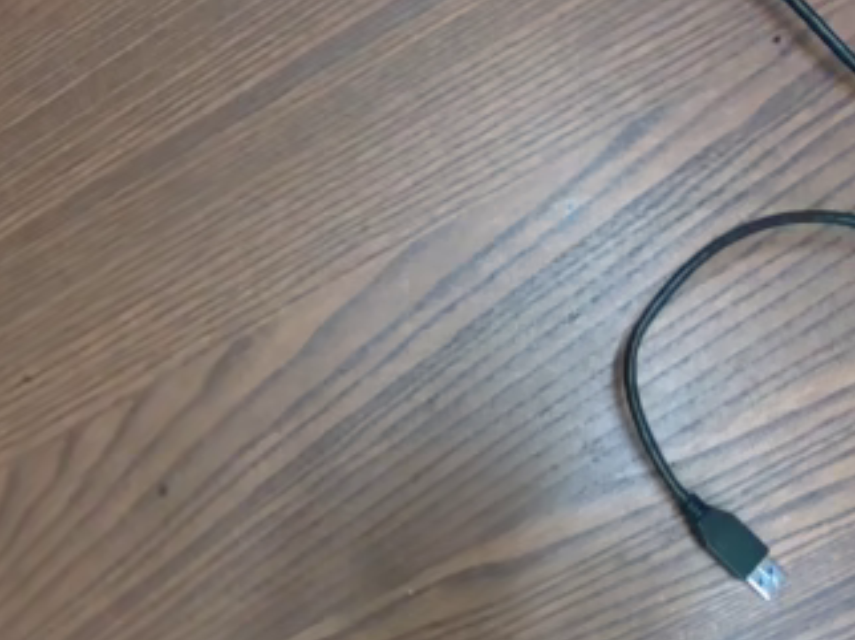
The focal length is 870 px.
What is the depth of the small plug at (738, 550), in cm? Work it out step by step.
Physical size ≈ 4.4 cm
Opposite edges: (696, 507), (780, 592)
Size in the image = √((780 - 696)² + (592 - 507)²) = 120 px
Depth = focal length × physical size / size in the image = 870 × 4.4 / 120 = 31.9 cm
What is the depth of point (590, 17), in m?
0.342
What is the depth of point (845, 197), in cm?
32.7
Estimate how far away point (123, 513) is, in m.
0.363
